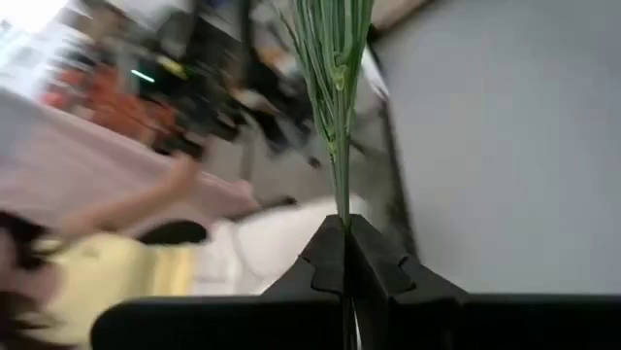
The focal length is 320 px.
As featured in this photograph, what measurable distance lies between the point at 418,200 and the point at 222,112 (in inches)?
44.46

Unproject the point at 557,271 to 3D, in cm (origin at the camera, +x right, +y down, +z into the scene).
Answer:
(22.6, 8.7, 28.7)

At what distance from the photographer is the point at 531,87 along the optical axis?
396mm

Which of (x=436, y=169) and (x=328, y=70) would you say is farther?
(x=436, y=169)

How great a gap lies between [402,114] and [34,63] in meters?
3.509

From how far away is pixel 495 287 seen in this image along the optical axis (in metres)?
0.313

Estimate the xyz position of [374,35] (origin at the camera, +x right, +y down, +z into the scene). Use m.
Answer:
(0.133, -0.317, 0.693)

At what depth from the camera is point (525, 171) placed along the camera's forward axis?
0.351 metres

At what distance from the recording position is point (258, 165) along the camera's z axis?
2354mm

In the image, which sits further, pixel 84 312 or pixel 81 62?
pixel 81 62

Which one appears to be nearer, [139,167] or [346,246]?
[346,246]

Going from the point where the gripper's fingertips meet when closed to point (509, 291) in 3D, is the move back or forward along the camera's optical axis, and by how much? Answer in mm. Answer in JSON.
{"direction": "forward", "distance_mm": 195}

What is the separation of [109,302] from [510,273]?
0.687 metres

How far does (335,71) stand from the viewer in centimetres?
10.2

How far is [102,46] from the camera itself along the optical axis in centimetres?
302.8

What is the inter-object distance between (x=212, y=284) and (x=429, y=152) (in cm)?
56.6

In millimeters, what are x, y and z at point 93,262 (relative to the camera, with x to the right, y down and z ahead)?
(-451, 174, 631)

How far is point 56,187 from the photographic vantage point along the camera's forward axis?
1346mm

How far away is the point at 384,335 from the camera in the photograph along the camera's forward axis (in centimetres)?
6.2

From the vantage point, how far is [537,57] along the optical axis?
41.2 centimetres

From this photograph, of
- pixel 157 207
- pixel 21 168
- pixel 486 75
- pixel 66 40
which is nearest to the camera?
pixel 486 75

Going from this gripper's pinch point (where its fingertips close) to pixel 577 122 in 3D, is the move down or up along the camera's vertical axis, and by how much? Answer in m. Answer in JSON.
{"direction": "up", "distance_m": 0.080}

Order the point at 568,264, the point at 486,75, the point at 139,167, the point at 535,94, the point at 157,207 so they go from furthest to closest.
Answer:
the point at 139,167, the point at 157,207, the point at 486,75, the point at 535,94, the point at 568,264

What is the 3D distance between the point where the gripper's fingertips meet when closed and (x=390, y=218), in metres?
0.298

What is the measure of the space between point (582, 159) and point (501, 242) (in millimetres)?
118

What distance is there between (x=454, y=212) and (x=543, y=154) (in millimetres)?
115

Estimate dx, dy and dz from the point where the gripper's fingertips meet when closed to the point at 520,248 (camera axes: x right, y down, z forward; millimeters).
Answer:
(200, 53, 207)
